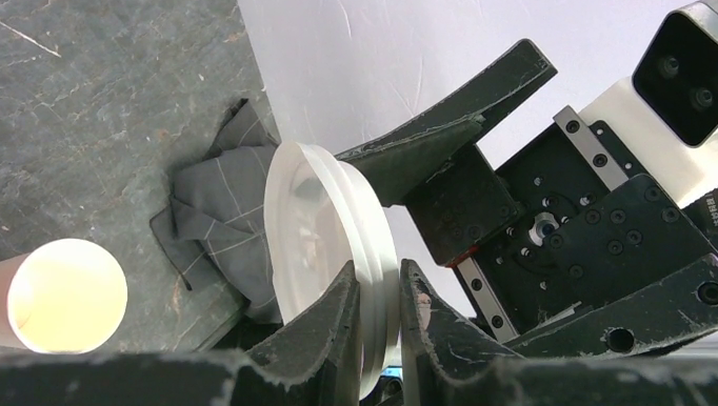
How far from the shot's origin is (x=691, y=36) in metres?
0.157

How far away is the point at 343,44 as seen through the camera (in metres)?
0.769

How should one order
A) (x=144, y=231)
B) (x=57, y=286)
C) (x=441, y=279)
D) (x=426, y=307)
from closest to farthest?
(x=426, y=307), (x=57, y=286), (x=144, y=231), (x=441, y=279)

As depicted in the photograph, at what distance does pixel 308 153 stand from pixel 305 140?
28.65 inches

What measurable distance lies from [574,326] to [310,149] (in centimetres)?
10.7

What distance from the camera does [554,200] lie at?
8.16 inches

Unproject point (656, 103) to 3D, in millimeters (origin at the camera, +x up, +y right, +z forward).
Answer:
(42, 125, 184)

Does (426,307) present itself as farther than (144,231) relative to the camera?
No

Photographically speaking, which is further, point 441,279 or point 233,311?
point 441,279

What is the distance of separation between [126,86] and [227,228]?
205mm

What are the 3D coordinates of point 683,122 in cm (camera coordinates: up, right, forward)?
(3.2, 13.1, 17.5)

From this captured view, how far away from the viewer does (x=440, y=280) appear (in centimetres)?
85.1

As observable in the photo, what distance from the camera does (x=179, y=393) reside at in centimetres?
3.2

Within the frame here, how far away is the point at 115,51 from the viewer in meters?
0.548

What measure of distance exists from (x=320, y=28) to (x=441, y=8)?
20.7 cm

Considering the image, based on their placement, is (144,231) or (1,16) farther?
(144,231)

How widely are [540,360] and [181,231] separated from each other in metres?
0.587

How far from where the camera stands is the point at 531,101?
693 millimetres

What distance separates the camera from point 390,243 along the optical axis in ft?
0.409

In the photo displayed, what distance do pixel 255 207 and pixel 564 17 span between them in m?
0.519

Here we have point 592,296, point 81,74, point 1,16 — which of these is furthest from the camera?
point 81,74

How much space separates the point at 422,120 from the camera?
197 millimetres

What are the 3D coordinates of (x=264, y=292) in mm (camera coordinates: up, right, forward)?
(-125, -130, 637)
